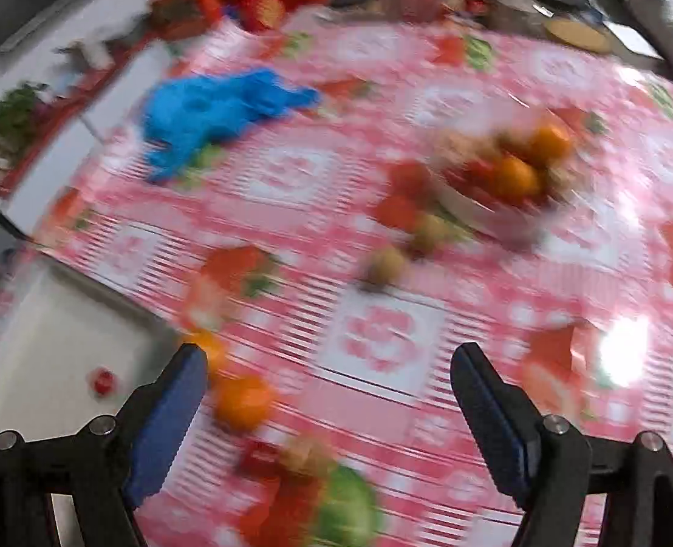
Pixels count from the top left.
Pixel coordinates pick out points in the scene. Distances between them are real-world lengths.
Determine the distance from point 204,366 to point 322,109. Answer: A string stretched from point 204,366 to point 322,109 would measure 0.329 metres.
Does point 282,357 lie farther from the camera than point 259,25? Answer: No
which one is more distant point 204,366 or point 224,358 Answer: For point 204,366 versus point 224,358, the deeper object is point 224,358.
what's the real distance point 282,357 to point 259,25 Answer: Point 282,357 and point 259,25 are 1.946 metres apart.
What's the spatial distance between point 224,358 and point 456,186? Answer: The estimated distance from point 456,186 to point 224,358 is 0.197 metres.
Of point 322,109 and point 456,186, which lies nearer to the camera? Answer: Comparing how far point 322,109 and point 456,186 are from the camera, the nearer is point 456,186.
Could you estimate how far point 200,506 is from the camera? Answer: The depth of point 200,506 is 0.198 metres.
